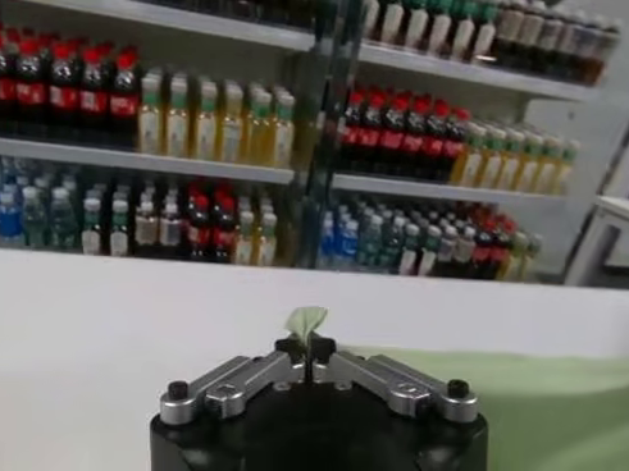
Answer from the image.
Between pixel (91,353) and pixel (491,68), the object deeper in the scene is pixel (491,68).
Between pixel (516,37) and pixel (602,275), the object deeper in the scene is pixel (602,275).
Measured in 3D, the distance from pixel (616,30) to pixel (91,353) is 6 feet.
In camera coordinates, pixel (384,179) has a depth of 4 feet.
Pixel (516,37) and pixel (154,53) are 4 feet apart.
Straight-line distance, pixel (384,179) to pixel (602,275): 7 feet.
